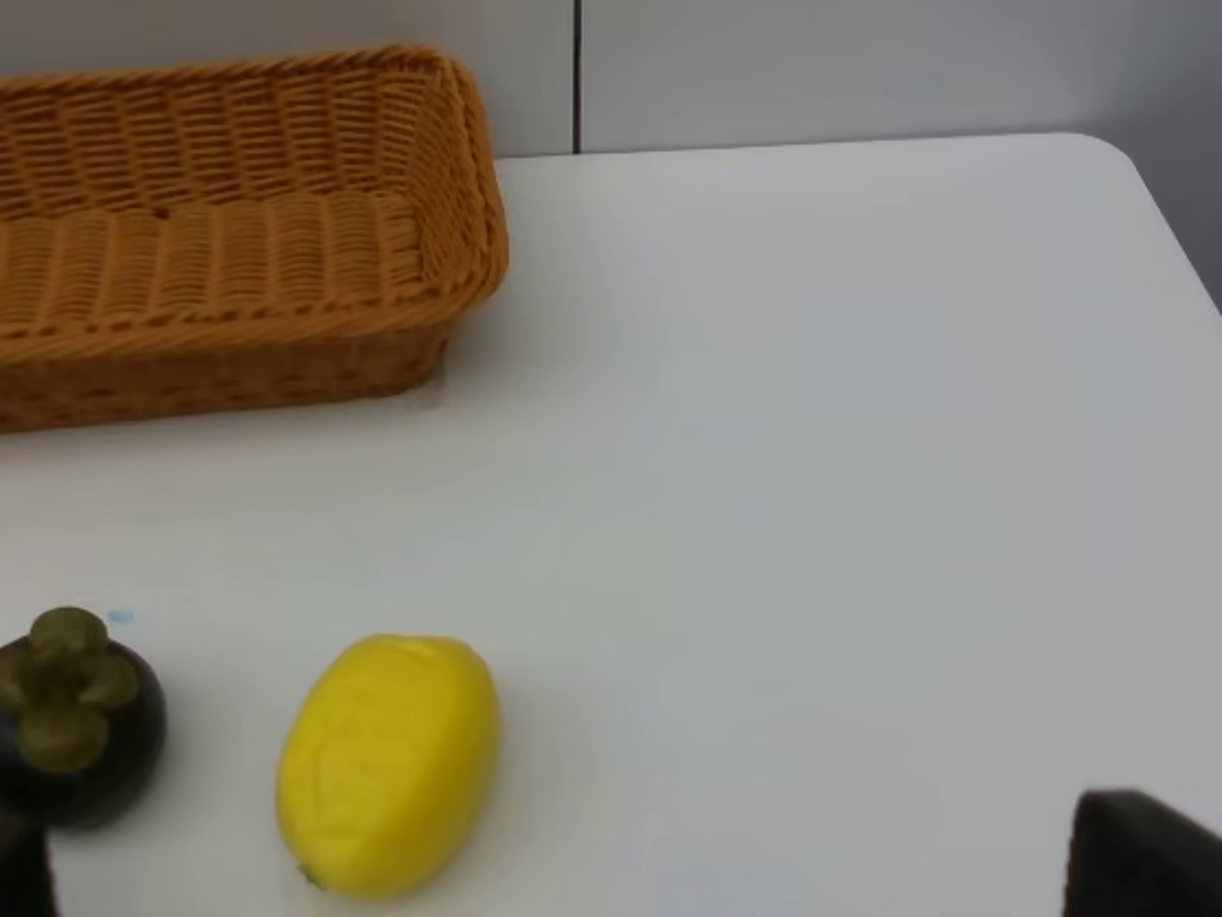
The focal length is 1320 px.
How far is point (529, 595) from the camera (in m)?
0.48
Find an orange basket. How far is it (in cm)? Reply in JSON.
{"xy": [240, 235], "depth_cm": 61.9}
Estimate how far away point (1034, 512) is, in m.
0.50
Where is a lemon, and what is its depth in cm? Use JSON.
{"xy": [385, 768], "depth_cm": 37.7}
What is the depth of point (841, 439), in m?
0.53
